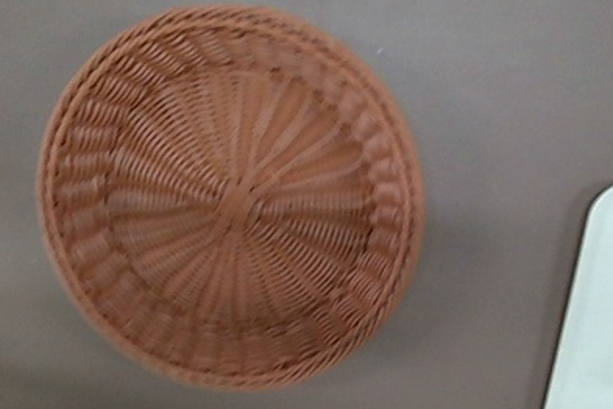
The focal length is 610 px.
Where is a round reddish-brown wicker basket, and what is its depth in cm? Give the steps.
Location: (231, 194)
Edge pixels: (39, 197), (423, 197)
Size in pixels = 423 - 39 = 384 px
Physical size ≈ 28.8 cm
Depth = focal length × physical size / size in pixels = 610 × 28.8 / 384 = 45.8 cm
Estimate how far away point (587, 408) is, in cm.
55.9
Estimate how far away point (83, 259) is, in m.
0.485
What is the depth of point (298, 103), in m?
0.472
